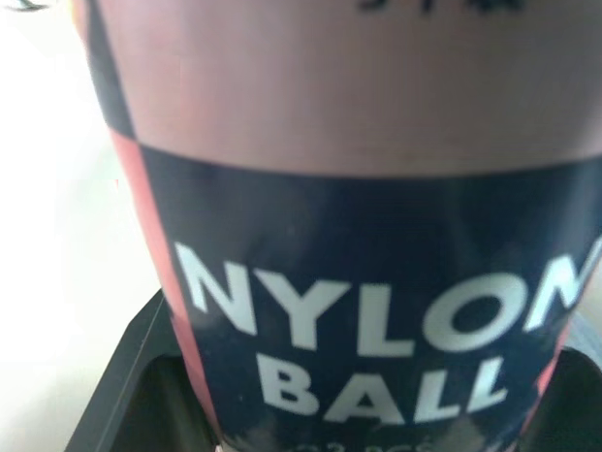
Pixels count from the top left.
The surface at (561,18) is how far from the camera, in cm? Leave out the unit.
3.0
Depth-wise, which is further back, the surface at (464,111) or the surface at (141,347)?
surface at (141,347)
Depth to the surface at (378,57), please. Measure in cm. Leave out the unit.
3.2
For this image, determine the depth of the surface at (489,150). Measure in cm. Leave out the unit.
3.6
